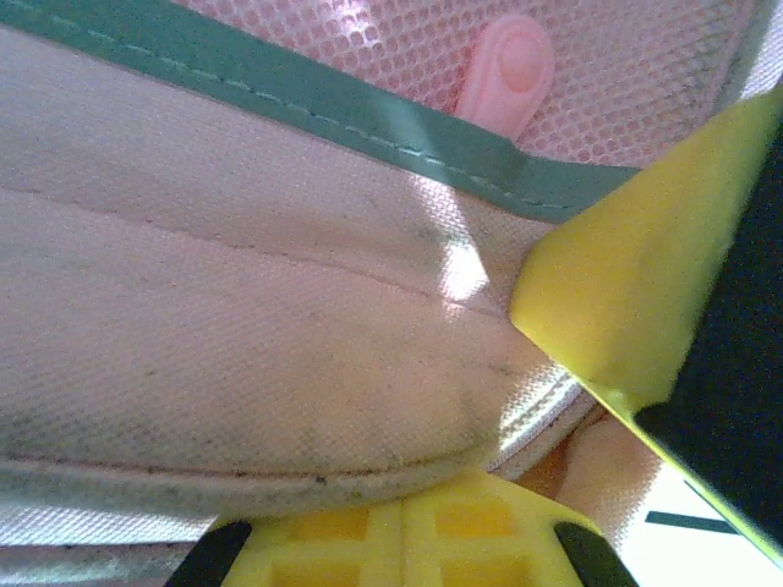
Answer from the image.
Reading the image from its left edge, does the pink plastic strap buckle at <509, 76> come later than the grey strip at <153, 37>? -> Yes.
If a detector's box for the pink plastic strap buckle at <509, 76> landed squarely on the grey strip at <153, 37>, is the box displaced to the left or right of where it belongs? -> Left.
